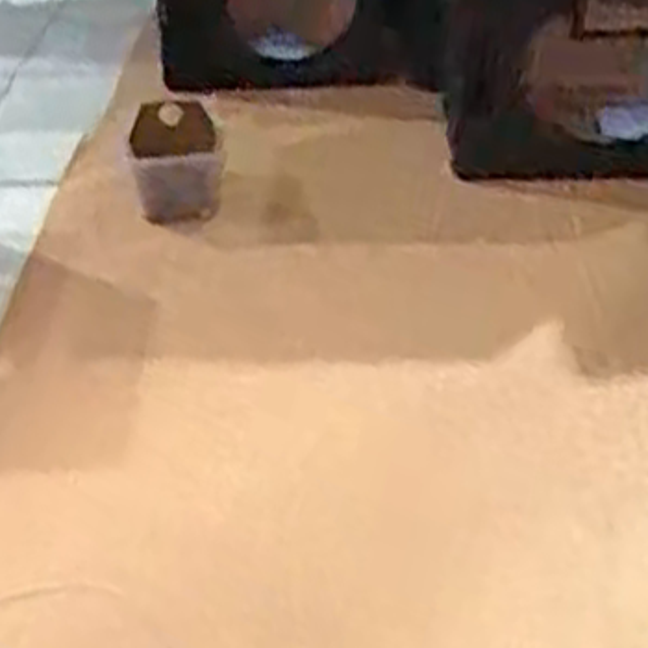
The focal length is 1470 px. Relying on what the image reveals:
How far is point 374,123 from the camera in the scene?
166.2cm

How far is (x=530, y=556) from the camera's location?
1082mm

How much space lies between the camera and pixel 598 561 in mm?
1066

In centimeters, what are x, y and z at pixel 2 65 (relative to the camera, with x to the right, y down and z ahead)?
(-45.2, -36.3, 202.3)

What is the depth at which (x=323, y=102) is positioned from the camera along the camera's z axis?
69.33 inches

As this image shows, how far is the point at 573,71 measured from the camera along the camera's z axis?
5.337ft

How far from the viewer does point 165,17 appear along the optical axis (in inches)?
81.82

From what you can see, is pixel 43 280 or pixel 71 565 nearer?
pixel 71 565

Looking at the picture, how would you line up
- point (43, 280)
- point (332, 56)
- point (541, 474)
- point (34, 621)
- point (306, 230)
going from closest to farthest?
point (34, 621), point (541, 474), point (43, 280), point (306, 230), point (332, 56)

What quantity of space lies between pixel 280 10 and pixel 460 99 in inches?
12.24

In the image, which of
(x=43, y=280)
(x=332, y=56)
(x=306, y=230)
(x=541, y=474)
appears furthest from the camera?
(x=332, y=56)

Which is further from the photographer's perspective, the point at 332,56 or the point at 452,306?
the point at 332,56

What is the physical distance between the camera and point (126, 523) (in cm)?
110.6

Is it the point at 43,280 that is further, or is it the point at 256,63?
the point at 256,63

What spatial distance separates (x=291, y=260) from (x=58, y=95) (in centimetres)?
58.2

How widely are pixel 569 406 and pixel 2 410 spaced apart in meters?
0.47

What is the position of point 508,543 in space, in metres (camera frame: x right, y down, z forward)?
(0.133, 0.159, 1.105)

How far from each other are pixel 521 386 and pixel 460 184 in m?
0.41

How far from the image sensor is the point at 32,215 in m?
1.57

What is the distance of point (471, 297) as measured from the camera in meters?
1.44

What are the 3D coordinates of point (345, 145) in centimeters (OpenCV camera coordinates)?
(2.5, -20.6, 169.4)

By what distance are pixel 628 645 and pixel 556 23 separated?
78.1cm

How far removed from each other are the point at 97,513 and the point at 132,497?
0.114ft
